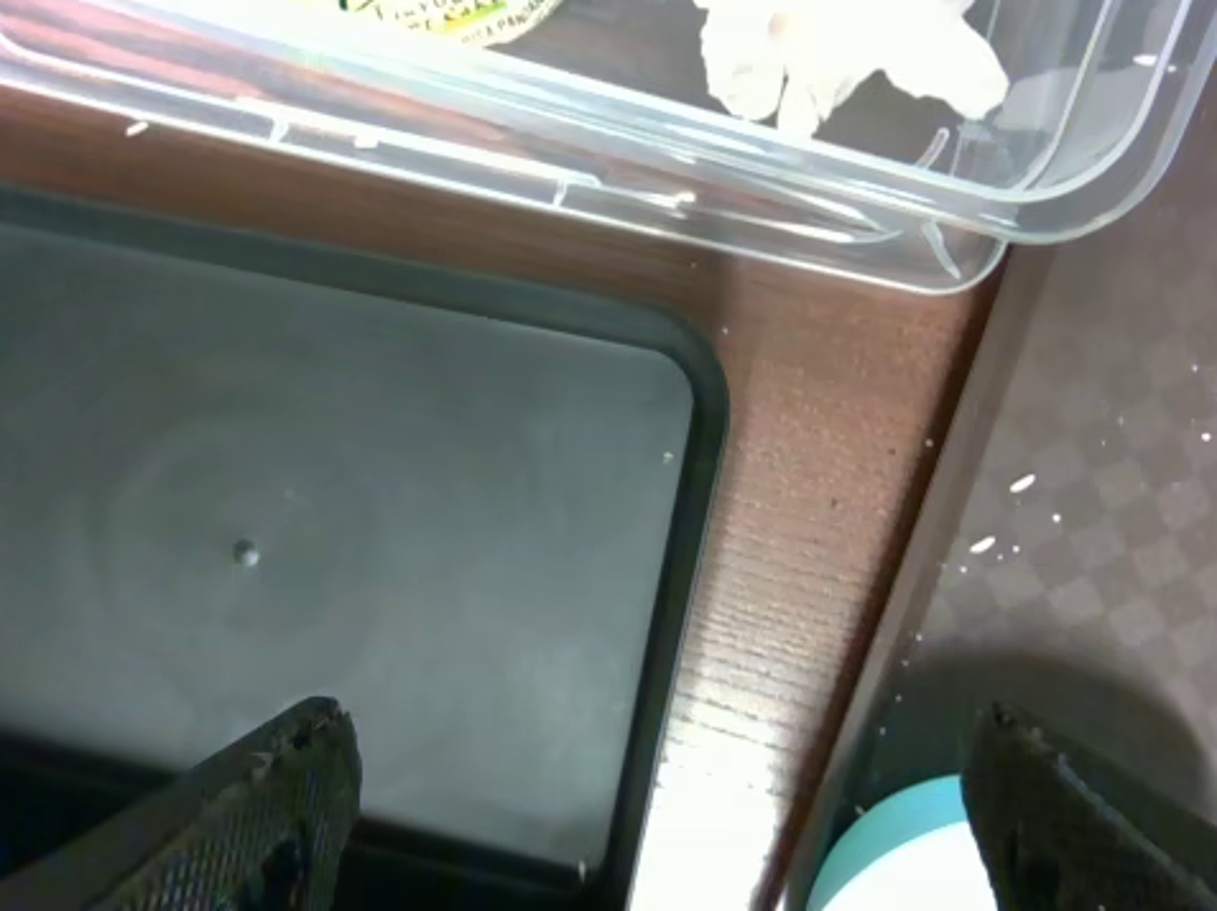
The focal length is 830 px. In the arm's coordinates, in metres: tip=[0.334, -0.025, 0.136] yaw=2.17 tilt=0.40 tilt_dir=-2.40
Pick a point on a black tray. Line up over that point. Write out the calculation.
Black tray: pixel (261, 473)
Spot straight below the gripper: (683, 541)
Error right in the picture ≈ -0.126 m
Error up in the picture ≈ 0.017 m
Picture right, in the arm's axes = (cos(yaw), sin(yaw)) = (cos(2.17), sin(2.17)) = (-0.564, 0.826)
Picture up, in the arm's axes = (-sin(yaw), cos(yaw)) = (-0.826, -0.564)
Move = error right * picture right + error up * picture up = -0.126 * (-0.564, 0.826) + 0.017 * (-0.826, -0.564) = (0.057, -0.114) m
Goal = tip + move = (0.334, -0.025) + (0.057, -0.114) = (0.391, -0.139) m
Length of the move = sqrt(0.057^2 + (-0.114)^2) = 0.127 m
Lined up before the move (within 0.02 m)? 0.127 >= 0.02, so no
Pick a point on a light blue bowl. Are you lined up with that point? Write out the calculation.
Light blue bowl: pixel (924, 807)
Spot straight below the gripper: (683, 541)
Error right in the picture ≈ 0.064 m
Error up in the picture ≈ -0.066 m
Picture right, in the arm's axes = (cos(yaw), sin(yaw)) = (cos(2.17), sin(2.17)) = (-0.564, 0.826)
Picture up, in the arm's axes = (-sin(yaw), cos(yaw)) = (-0.826, -0.564)
Move = error right * picture right + error up * picture up = 0.064 * (-0.564, 0.826) + (-0.066) * (-0.826, -0.564) = (0.018, 0.090) m
Goal = tip + move = (0.334, -0.025) + (0.018, 0.090) = (0.352, 0.065) m
Length of the move = sqrt(0.018^2 + 0.090^2) = 0.092 m
Lined up (within 0.02 m)? 0.092 >= 0.02, so no
